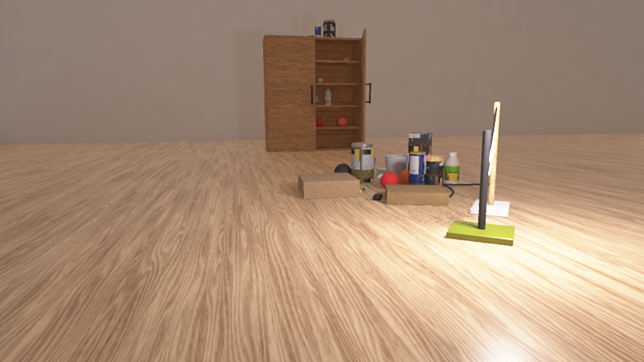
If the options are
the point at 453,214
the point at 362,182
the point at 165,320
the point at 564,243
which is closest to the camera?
the point at 165,320

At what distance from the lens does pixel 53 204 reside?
121.3 cm

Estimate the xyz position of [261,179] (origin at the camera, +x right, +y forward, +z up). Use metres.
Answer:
(-0.241, 1.655, 0.007)

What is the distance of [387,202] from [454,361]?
0.756 meters

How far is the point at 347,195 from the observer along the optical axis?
1.282 meters

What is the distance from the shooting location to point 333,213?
3.548 feet

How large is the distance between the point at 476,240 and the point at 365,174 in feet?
2.326

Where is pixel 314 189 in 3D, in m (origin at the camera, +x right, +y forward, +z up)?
(-0.023, 1.263, -0.027)

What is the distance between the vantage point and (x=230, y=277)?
66.4cm

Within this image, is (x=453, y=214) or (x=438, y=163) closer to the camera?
(x=453, y=214)

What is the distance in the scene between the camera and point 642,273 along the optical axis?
67.2 cm

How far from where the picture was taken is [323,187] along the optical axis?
4.154 feet

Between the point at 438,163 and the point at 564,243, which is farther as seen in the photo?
the point at 438,163

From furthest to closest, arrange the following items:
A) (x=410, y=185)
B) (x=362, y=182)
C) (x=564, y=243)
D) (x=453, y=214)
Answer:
(x=362, y=182)
(x=410, y=185)
(x=453, y=214)
(x=564, y=243)

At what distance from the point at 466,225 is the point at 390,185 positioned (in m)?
0.406

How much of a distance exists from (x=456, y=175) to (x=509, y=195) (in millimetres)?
231

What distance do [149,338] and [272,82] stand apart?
94.27 inches

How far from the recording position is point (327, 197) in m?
1.273

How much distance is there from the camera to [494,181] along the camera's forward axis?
3.567 feet

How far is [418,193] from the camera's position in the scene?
116.7 cm

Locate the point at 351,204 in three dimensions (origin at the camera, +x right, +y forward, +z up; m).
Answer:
(0.085, 1.191, -0.067)

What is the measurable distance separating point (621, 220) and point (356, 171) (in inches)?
31.49
